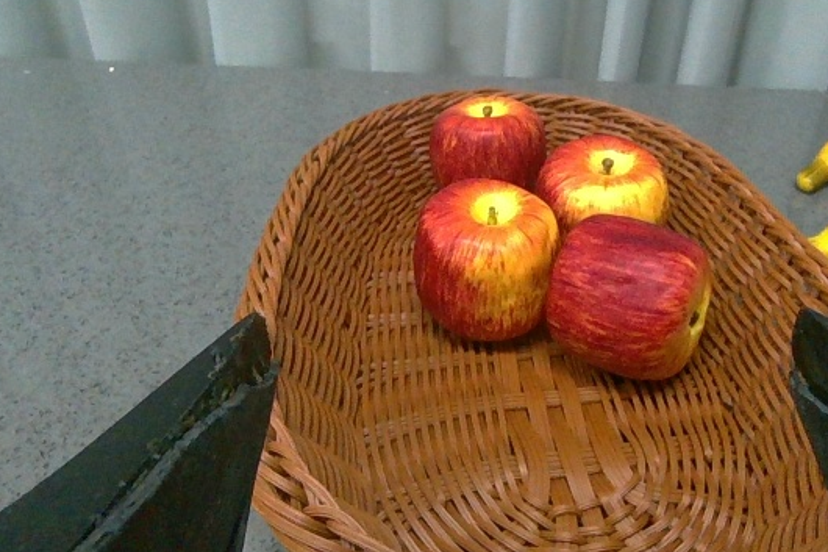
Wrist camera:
**Imagine wiping the image blank with a sideways stroke beginning at the left border. Does the apple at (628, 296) vanish ahead of the centre point?
(a) yes
(b) no**
b

**To approach the apple, should a gripper at the image's centre head left or right in the picture?
(a) right
(b) left**
a

